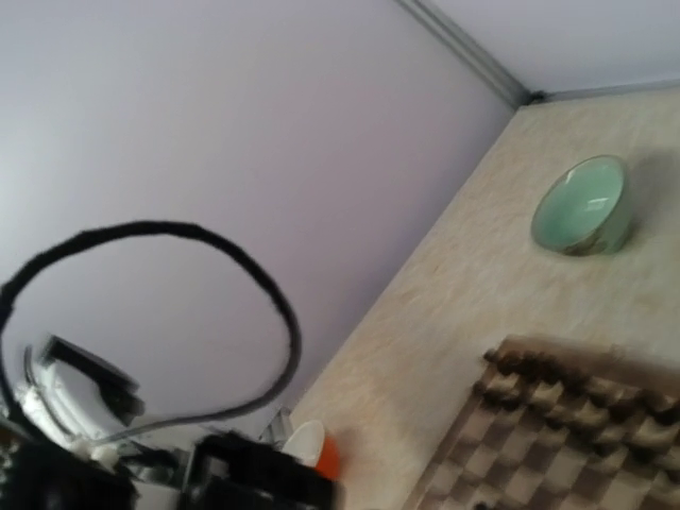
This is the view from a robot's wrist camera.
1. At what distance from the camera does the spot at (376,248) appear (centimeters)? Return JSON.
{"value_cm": 98.9}
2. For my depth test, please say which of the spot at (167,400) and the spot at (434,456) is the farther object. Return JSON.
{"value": "spot at (167,400)"}
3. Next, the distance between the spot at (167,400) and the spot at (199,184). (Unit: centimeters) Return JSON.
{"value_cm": 39.1}
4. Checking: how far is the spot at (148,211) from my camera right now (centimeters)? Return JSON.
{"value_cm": 88.1}
